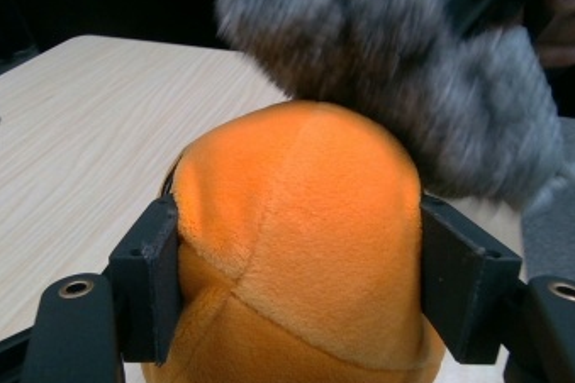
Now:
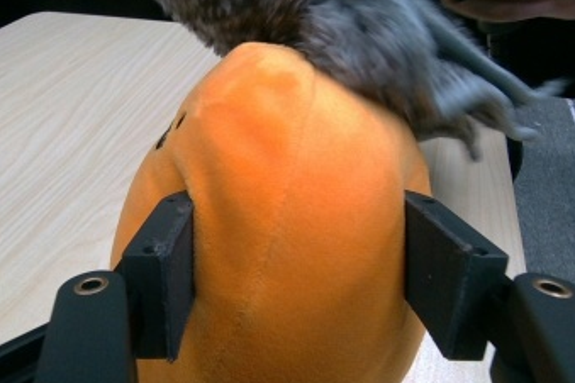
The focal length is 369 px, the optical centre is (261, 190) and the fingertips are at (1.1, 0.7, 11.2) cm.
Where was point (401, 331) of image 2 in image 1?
[419, 347]
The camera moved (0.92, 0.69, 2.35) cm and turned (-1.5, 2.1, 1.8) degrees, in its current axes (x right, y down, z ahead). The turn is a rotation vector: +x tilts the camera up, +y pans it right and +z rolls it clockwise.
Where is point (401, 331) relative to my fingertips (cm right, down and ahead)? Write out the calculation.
In image 1: (419, 347)
Lens distortion: small
Without the rotation = (419, 347) rotated by (1.5, -2.1, -1.8) degrees = (406, 329)
Shift in x = 406 − 401 = 5 px, too small to triangulate
Depth by eye ≈ 9.2 cm
Right of the camera = (x − centre x) × depth ÷ focal length = (401 − 261) × 9.2 ÷ 369 = 3.5 cm
Down from the camera = (y − centre y) × depth ÷ focal length = (331 − 190) × 9.2 ÷ 369 = 3.5 cm
Offset = (right, down, depth) − fingertips = (3.5, 3.5, 9.2) − (1.1, 0.7, 11.2) = (2.4, 2.8, -2.0) cm
Between the fingers? no
